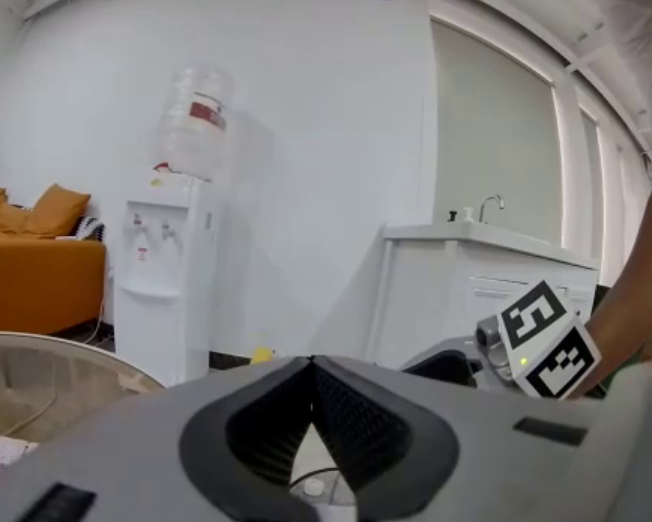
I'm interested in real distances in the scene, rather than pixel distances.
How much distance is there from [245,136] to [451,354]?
1.113 meters

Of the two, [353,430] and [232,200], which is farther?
[232,200]

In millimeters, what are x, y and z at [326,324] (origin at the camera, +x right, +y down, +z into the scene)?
(5, 300, 1064)

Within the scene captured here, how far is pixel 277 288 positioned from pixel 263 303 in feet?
0.312

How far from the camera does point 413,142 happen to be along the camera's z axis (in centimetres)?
104.8

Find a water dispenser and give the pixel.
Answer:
(166, 283)

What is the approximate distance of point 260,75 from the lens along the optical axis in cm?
91.3

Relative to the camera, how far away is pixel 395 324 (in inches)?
35.33

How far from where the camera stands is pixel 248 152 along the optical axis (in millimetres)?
943

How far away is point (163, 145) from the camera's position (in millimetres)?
652

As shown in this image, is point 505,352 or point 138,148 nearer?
point 505,352

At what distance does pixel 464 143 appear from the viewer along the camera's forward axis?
1.229 metres

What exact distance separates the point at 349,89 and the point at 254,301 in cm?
116.0

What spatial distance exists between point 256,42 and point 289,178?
84.5 centimetres

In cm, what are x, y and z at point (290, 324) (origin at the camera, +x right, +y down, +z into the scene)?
(-16.2, 29.7, 104.0)

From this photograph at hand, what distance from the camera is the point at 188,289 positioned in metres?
0.679

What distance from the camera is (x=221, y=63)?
2.874 ft

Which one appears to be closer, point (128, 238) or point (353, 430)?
point (353, 430)
